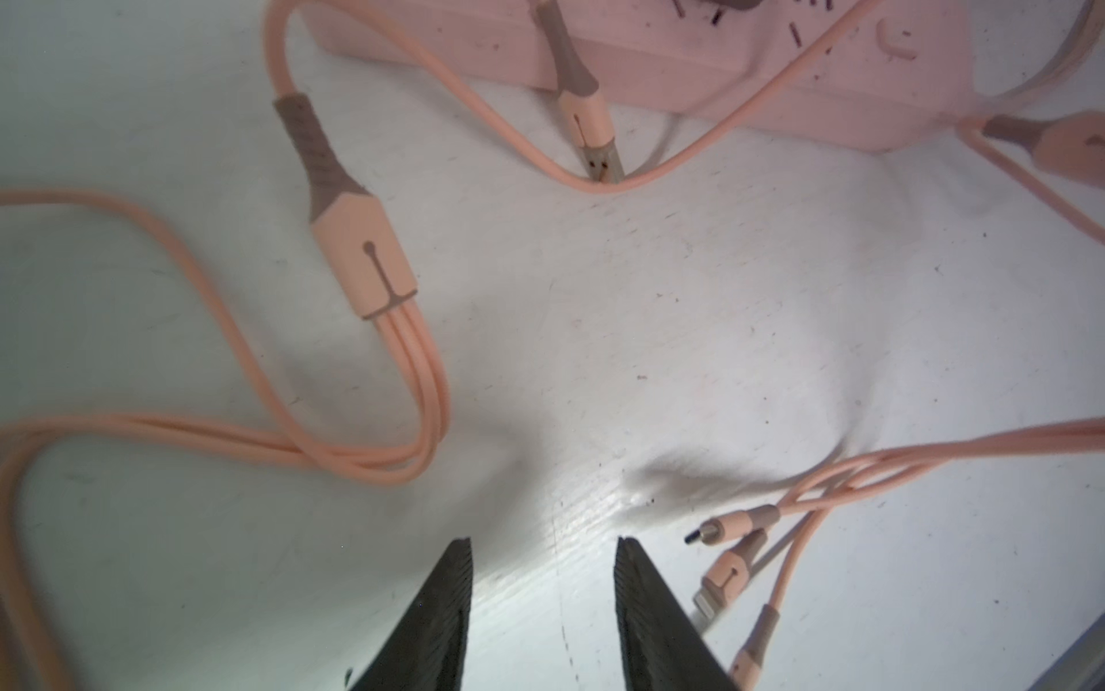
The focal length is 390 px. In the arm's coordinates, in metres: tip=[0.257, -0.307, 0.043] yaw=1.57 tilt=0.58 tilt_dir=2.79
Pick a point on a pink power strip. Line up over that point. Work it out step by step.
Pink power strip: pixel (888, 87)
Going straight down, the gripper lands at: (524, 512)
Error right in the picture ≈ 0.121 m
Error up in the picture ≈ 0.133 m
Picture right, in the arm's axes = (cos(yaw), sin(yaw)) = (cos(1.57), sin(1.57)) = (0.001, 1.000)
Picture up, in the arm's axes = (-sin(yaw), cos(yaw)) = (-1.000, 0.001)
Move = error right · picture right + error up · picture up = 0.121 · (0.001, 1.000) + 0.133 · (-1.000, 0.001) = (-0.133, 0.121) m
New position = tip + move = (0.257, -0.307) + (-0.133, 0.121) = (0.124, -0.186) m
Length of the move = √((-0.133)² + 0.121²) = 0.180 m
Lined up before the move (within 0.02 m)? 0.180 ≥ 0.02, so no
